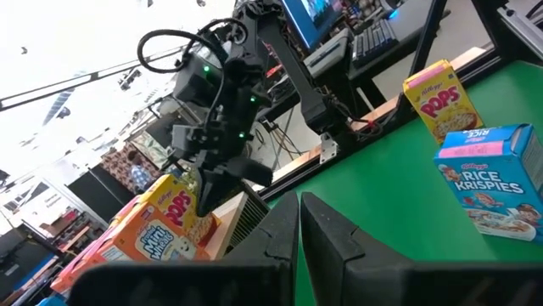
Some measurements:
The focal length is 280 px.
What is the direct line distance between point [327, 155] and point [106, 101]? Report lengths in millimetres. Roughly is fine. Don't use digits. Four thousand nine hundred ninety-four millimetres.
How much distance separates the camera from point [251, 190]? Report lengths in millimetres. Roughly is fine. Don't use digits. Six hundred twenty-nine millimetres.
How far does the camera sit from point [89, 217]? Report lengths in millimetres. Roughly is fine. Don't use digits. Four thousand nine hundred eighty-three millimetres.
